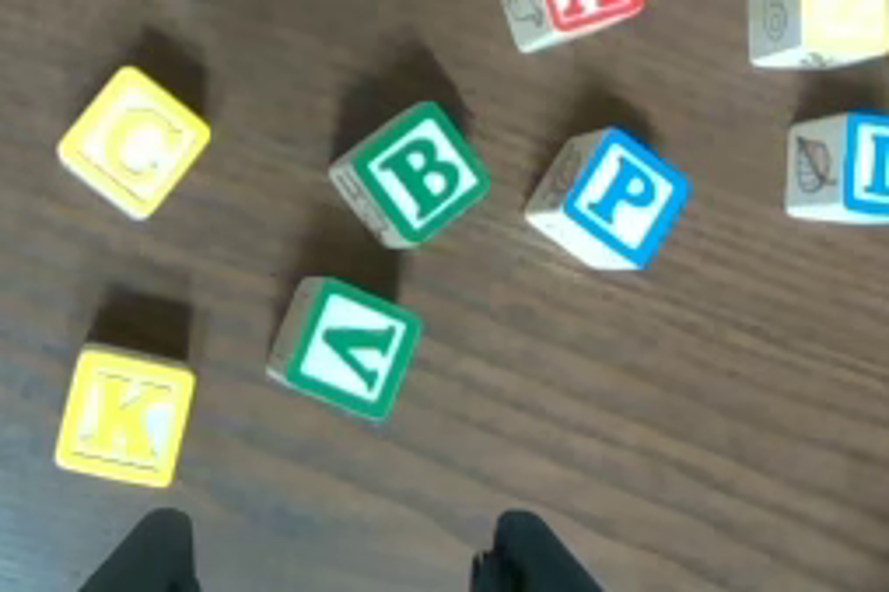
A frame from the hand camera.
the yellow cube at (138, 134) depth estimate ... 29.7 cm
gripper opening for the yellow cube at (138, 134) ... 3.1 cm
